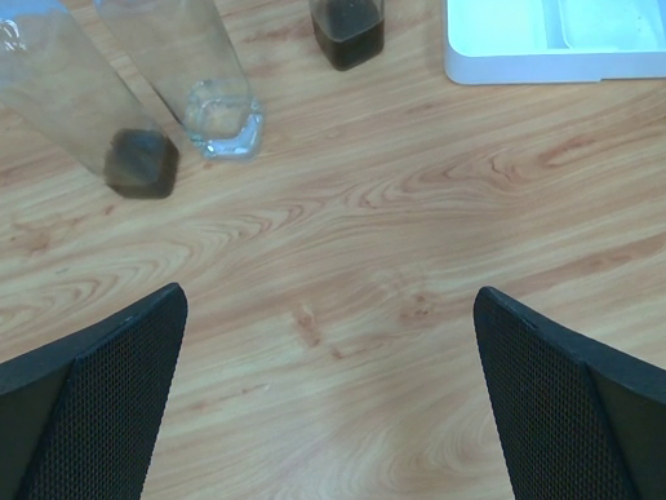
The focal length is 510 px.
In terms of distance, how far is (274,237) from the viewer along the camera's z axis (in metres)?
0.426

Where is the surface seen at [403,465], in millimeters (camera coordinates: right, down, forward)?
(51, 155, 365)

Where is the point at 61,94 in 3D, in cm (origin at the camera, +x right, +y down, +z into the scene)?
(-16.8, -9.6, 30.6)

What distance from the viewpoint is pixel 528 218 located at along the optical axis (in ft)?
1.338

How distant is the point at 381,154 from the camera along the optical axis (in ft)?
1.438

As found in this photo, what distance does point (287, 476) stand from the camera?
371 millimetres

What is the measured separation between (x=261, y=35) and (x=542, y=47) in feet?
0.872

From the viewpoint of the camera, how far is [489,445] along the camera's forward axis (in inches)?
14.30

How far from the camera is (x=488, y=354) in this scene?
0.139m

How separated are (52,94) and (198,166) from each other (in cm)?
16.1

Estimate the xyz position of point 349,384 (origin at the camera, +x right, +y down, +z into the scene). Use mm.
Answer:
(12, 102, 385)

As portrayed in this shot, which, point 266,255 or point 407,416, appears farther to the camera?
point 266,255

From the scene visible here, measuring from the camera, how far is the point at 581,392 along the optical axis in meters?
0.088

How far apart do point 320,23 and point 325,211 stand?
16.0 centimetres

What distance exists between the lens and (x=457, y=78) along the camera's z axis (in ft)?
1.447

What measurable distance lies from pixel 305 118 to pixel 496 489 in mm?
335

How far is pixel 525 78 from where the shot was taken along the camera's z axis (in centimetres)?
43.4

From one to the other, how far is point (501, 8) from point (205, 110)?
0.297 meters

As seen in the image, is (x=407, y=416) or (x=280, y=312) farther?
(x=280, y=312)

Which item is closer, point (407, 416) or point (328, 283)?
point (407, 416)

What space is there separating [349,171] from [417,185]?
0.197ft

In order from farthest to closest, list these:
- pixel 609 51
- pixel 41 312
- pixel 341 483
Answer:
pixel 41 312
pixel 609 51
pixel 341 483

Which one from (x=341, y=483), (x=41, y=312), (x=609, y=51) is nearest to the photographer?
(x=341, y=483)
